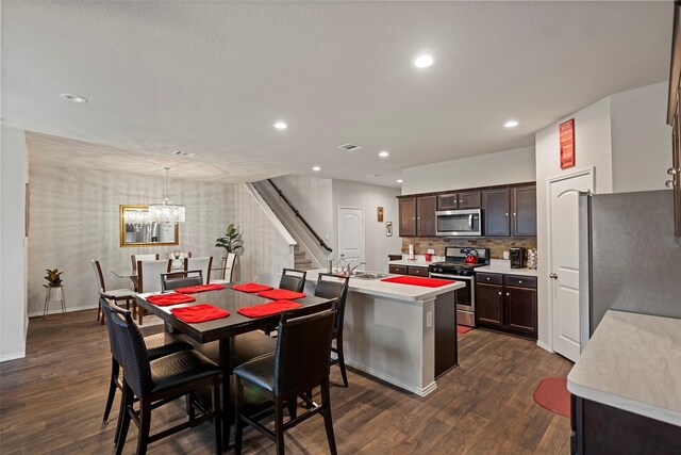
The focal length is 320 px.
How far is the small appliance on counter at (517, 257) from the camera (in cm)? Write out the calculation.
Endpoints: (517, 246), (517, 268)
Real size ≈ 32.7 cm
Apparent size = 268 − 246 = 22 px
Distance = focal length × real size / apparent size = 320 × 32.7 / 22 = 475.6 cm
